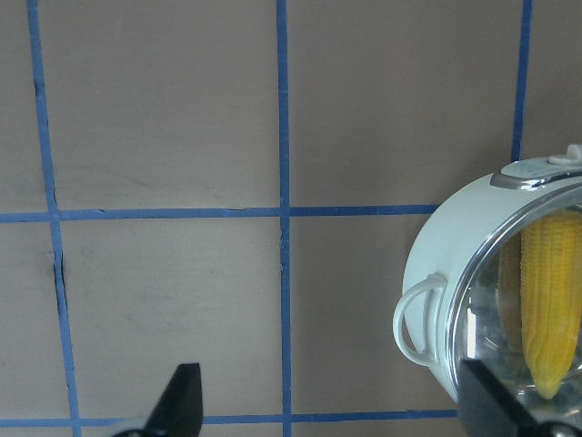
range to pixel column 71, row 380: 46.6 centimeters
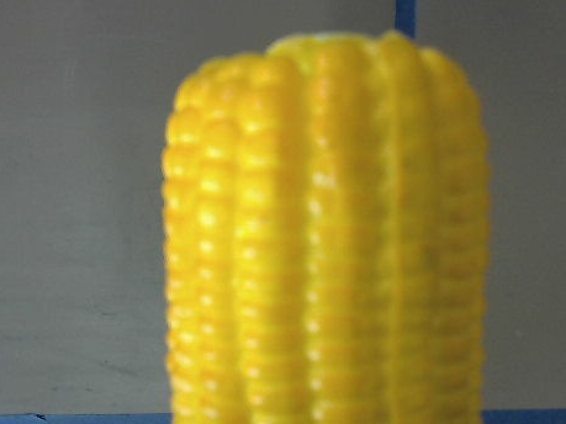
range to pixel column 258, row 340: 8.5 centimeters
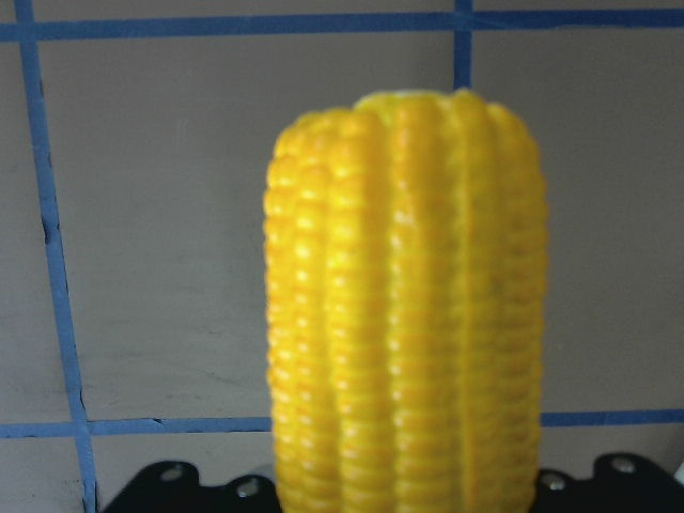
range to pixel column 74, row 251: 29.2 centimeters
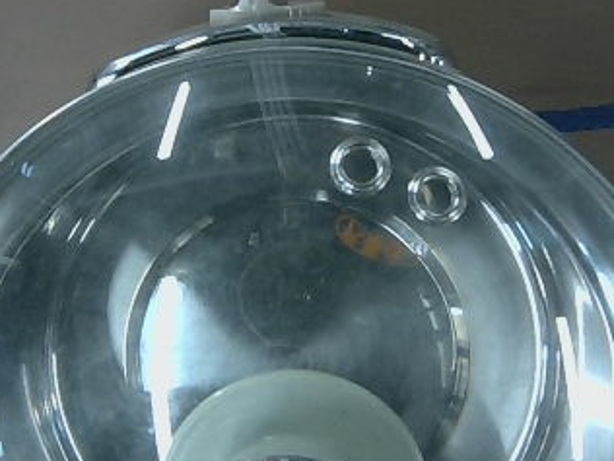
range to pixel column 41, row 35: 37.6 centimeters
